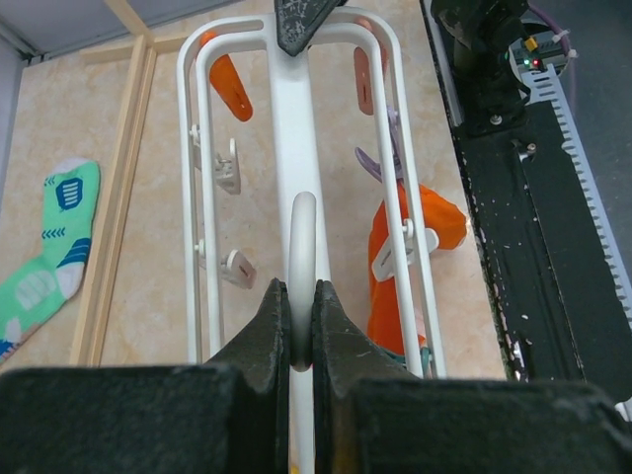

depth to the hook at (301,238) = 131 mm
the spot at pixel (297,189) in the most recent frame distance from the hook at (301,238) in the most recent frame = 110 mm
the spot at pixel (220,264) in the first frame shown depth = 239 mm
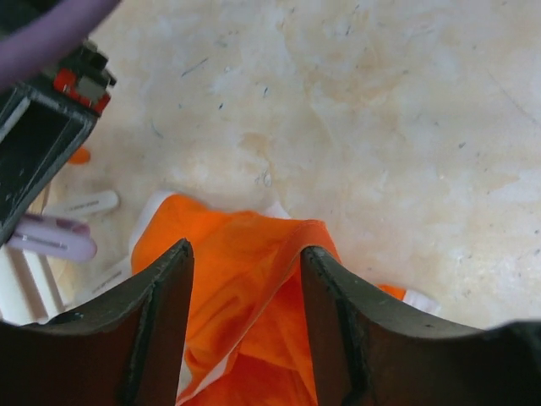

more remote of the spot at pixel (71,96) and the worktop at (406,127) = The worktop at (406,127)
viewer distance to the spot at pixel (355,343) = 76 mm
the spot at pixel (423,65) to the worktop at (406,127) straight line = 34 mm
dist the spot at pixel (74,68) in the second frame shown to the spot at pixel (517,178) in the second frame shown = 203 mm
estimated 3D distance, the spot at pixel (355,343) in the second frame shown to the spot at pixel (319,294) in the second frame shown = 34 mm
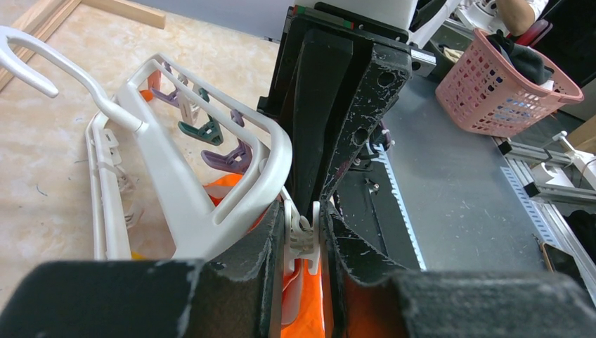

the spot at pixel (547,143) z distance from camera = 899 mm
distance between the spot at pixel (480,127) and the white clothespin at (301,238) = 741 mm
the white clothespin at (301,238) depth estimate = 145 mm
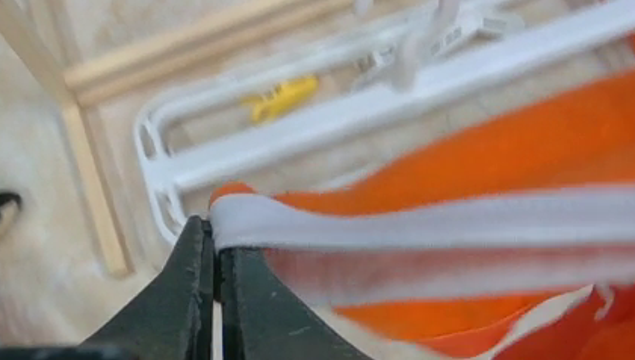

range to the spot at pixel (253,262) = 114 mm
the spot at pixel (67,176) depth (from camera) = 450 mm
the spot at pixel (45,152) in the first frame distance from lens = 692 mm
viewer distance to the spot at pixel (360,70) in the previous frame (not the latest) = 146 mm
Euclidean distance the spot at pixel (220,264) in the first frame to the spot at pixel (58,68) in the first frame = 725 mm
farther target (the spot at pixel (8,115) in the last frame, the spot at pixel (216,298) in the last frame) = The spot at pixel (8,115) in the last frame
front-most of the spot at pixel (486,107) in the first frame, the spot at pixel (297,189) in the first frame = The spot at pixel (297,189) in the first frame
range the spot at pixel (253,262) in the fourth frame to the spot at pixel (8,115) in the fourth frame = 419 mm
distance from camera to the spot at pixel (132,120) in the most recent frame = 466 mm
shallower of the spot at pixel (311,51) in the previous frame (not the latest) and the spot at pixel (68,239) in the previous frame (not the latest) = The spot at pixel (311,51) in the previous frame (not the latest)
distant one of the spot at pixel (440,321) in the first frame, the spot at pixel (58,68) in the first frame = The spot at pixel (58,68) in the first frame
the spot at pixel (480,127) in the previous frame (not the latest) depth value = 732 mm
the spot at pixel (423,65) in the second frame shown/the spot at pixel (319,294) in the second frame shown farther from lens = The spot at pixel (423,65) in the second frame shown
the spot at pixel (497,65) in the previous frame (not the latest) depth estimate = 627 mm
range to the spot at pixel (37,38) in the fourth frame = 379 mm
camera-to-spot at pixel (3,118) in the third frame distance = 351 mm
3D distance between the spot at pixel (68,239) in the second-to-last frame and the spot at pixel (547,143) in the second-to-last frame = 1148 mm
